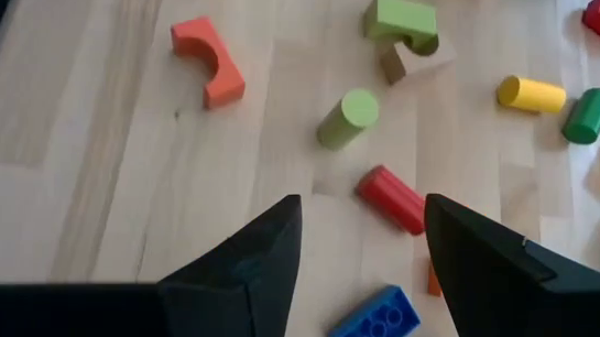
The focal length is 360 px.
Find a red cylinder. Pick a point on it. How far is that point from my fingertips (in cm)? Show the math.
Where the fingertips would meet: at (366, 217), depth ≈ 10.9 cm
Red cylinder: at (391, 197), depth ≈ 28.1 cm
Forward = object depth − fingertip depth = 28.1 − 10.9 = 17.2 cm
Right of the fingertips ≈ 3.7 cm
Down from the fingertips ≈ 1.4 cm
Total distance = √(forward² + right² + down²) = √(17.2² + 3.7² + 1.4²) = 17.6 cm
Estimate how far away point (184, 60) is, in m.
0.279
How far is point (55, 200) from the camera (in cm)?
23.3
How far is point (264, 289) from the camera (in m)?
0.068
